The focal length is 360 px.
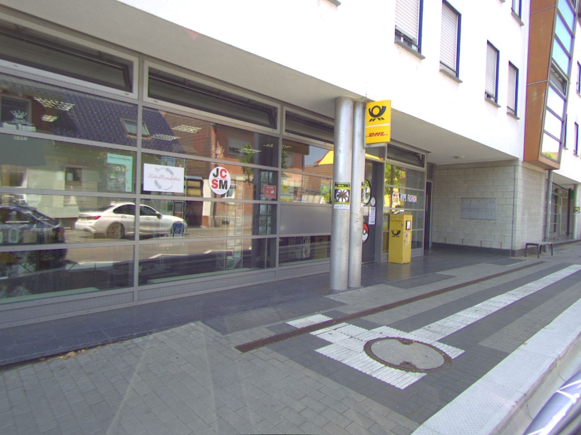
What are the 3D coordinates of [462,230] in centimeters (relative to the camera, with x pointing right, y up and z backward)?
(602, -43, -1283)

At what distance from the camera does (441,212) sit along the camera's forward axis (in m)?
13.7

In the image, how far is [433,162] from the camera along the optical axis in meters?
13.5

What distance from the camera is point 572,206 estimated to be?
22778mm

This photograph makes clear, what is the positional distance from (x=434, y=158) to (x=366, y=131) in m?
7.53

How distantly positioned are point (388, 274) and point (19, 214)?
7.88 meters

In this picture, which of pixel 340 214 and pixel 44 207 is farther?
pixel 340 214

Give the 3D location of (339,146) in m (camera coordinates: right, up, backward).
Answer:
(0.78, 1.09, -5.82)

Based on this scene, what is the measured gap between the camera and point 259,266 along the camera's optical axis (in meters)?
7.18

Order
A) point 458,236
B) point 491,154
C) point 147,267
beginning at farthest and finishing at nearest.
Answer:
point 458,236 → point 491,154 → point 147,267

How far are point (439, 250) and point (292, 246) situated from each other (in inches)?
306

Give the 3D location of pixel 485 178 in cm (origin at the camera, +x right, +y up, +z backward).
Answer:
(652, 127, -1229)

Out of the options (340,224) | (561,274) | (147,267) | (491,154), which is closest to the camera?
(340,224)

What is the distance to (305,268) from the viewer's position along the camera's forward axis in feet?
22.4

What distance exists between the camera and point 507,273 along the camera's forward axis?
8144mm

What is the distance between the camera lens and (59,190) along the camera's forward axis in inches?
149

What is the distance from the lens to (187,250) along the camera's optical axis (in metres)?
8.97

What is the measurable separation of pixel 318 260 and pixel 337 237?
4.60 ft

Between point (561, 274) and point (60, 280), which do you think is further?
point (561, 274)

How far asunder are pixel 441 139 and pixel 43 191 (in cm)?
857

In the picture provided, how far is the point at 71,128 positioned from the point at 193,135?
3061 millimetres

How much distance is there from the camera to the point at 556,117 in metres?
13.4
